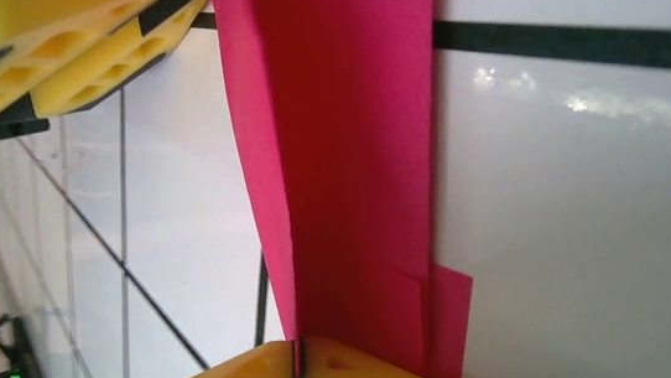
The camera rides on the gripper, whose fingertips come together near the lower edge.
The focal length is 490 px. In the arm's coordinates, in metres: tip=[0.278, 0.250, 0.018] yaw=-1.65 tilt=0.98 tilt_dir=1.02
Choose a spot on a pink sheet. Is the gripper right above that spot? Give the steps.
Pink sheet: at (352, 108)
Going straight down, the gripper lands at: (336, 355)
Offset right in the image ~ 0.009 m
Offset up in the image ~ 0.049 m
Image right, in the arm's axes = (cos(yaw), sin(yaw)) = (cos(-1.65), sin(-1.65)) = (-0.079, -0.997)
Image up, in the arm's axes = (-sin(yaw), cos(yaw)) = (0.997, -0.079)
Move = offset right * image right + offset up * image up = 0.009 * (-0.079, -0.997) + 0.049 * (0.997, -0.079) = (0.048, -0.013) m
New position = tip + move = (0.278, 0.250) + (0.048, -0.013) = (0.326, 0.237) m
Distance to move = sqrt(0.048**2 + (-0.013)**2) = 0.050 m
Lined up (within 0.02 m)? 0.050 >= 0.02, so no
